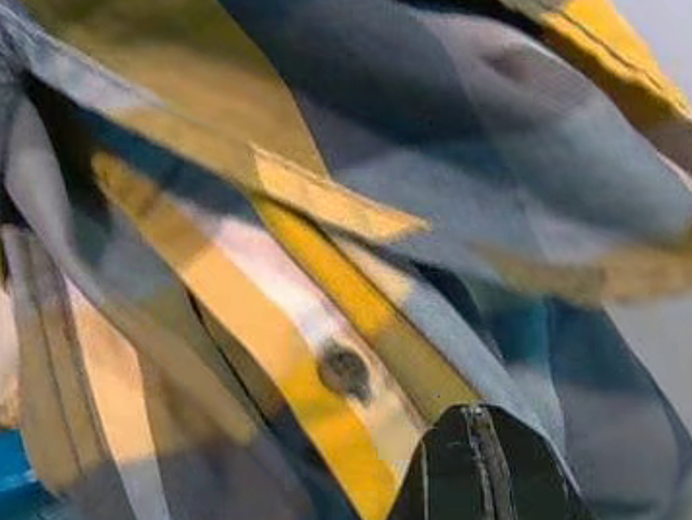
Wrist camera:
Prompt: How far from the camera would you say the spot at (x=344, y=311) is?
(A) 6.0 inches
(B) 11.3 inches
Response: (A)

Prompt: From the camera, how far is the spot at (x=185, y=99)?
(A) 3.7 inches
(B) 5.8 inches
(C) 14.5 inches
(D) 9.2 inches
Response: (B)

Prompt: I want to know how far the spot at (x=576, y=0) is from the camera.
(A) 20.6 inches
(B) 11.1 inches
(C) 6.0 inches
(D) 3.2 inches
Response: (C)

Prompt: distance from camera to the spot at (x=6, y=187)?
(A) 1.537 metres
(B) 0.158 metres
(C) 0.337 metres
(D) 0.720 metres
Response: (B)

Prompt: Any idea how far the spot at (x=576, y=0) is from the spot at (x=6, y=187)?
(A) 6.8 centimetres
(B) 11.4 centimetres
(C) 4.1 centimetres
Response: (B)

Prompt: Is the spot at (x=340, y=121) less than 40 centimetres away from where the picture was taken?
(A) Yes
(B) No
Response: (A)

